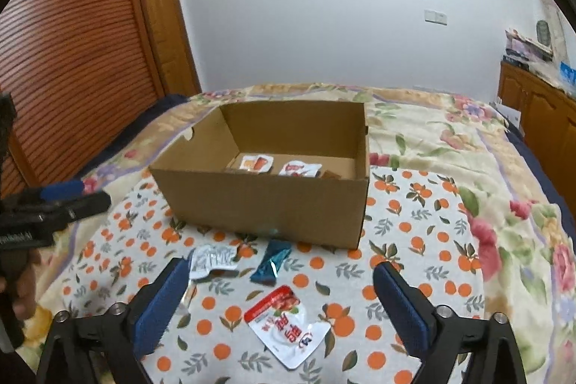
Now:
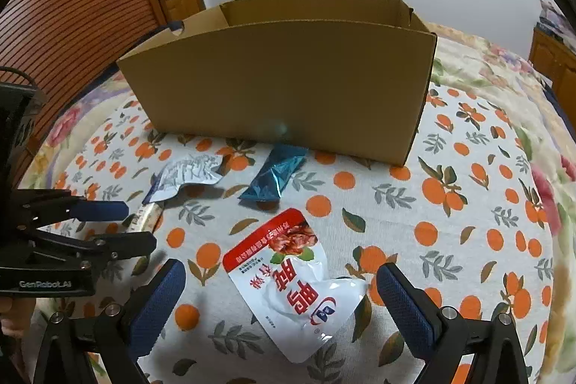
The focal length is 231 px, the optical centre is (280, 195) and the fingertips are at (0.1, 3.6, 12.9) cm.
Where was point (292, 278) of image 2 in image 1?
[286, 323]
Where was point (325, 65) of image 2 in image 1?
[301, 200]
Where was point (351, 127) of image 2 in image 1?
[319, 231]
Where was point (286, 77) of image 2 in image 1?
[277, 204]
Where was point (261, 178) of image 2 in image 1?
[264, 266]
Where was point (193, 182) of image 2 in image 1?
[219, 268]
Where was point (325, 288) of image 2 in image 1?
[306, 327]
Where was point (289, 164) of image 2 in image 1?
[281, 255]
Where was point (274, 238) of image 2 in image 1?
[274, 302]
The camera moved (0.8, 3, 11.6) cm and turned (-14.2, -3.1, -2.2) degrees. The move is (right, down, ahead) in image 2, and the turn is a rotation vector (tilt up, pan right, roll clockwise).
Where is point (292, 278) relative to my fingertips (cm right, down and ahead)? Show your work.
Match in image 1: (286, 323)
Lens distortion: too large to triangulate
Depth: about 13.6 cm
Right of the camera: about 0.7 cm
Down from the camera: about 5.1 cm
From the fingertips = (right, down, depth) - fingertips = (0.7, 5.1, 13.6) - (0.1, 3.6, 12.9) = (0.6, 1.5, 0.7) cm
Between the fingers? maybe
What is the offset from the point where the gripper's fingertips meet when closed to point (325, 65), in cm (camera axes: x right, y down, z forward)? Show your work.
Match in image 1: (301, 200)
Lens distortion: too large to triangulate
Depth: about 13.6 cm
Right of the camera: about 3.0 cm
Down from the camera: about -8.8 cm
From the fingertips = (right, down, depth) - fingertips = (3.0, -8.8, 13.6) - (0.1, 3.6, 12.9) = (2.9, -12.4, 0.7) cm
Between the fingers? no
